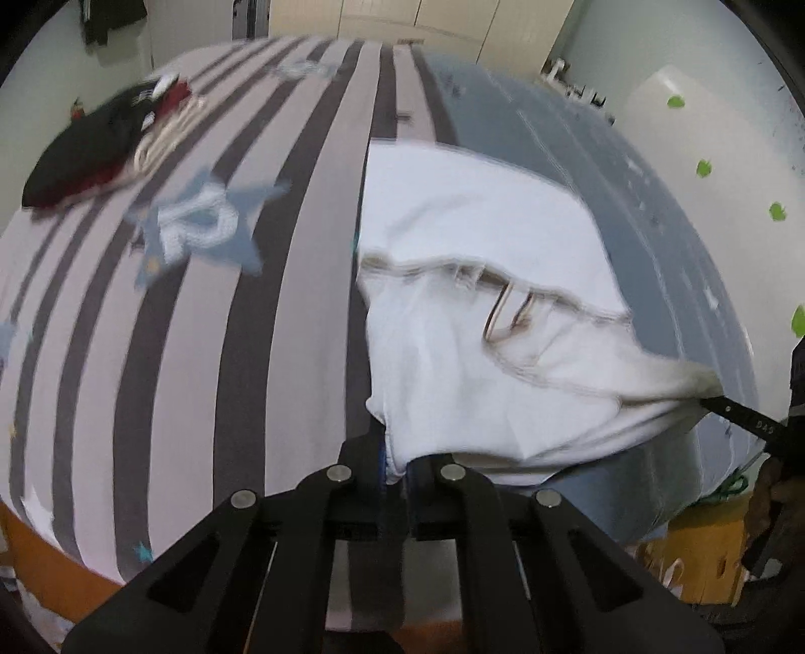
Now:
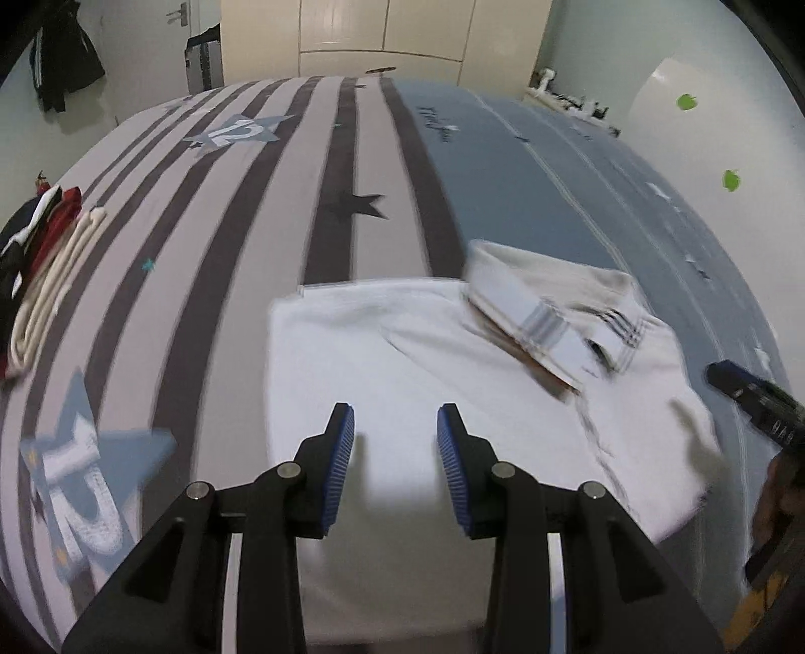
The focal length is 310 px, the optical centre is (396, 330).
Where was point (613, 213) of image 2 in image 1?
[573, 157]
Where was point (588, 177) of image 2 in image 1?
[561, 136]
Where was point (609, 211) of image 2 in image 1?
[570, 155]
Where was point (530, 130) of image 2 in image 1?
[525, 101]
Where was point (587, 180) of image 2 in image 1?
[560, 137]
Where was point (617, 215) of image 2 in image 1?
[576, 159]
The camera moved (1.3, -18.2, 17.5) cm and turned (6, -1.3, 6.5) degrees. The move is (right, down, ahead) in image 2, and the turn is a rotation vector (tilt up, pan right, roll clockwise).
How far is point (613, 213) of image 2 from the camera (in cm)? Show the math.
Match in image 1: (573, 157)
Lens distortion: too large to triangulate
Depth by eye ≈ 38.7 cm
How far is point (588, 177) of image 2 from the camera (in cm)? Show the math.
Match in image 1: (561, 136)
Lens distortion: too large to triangulate
Depth by eye ≈ 44.9 cm
